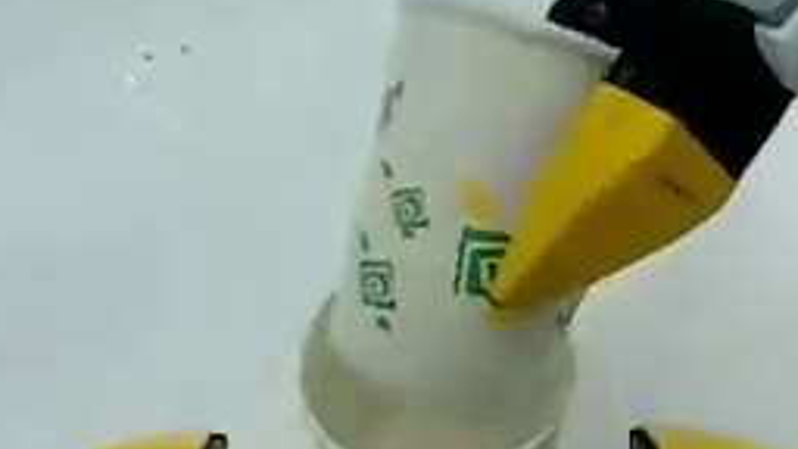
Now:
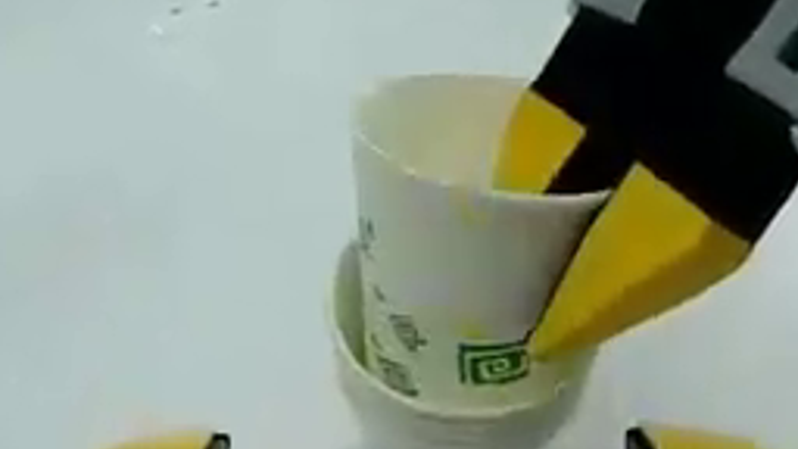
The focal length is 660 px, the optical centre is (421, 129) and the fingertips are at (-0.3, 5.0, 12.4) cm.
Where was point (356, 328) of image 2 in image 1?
[329, 394]
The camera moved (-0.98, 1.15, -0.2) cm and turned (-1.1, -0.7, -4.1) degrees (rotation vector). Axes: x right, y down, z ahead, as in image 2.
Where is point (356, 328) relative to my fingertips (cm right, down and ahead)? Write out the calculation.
Match in image 1: (329, 394)
Lens distortion: too large to triangulate
Depth ≈ 17.7 cm
Right of the camera ≈ -1.8 cm
Down from the camera ≈ 5.6 cm
Offset = (right, down, depth) - fingertips = (-1.8, 5.6, 17.7) - (-0.3, 5.0, 12.4) = (-1.5, 0.6, 5.3) cm
Between the fingers? no
